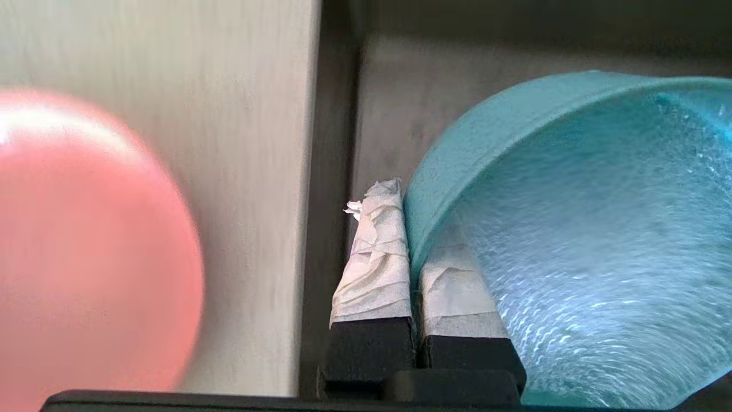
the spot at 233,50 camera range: 21.7 centimeters
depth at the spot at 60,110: 21.0 centimeters
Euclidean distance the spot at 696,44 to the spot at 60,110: 59.9 centimeters
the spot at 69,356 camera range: 21.0 centimeters
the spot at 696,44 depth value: 41.6 centimeters
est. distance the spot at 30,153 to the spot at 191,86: 10.1 centimeters
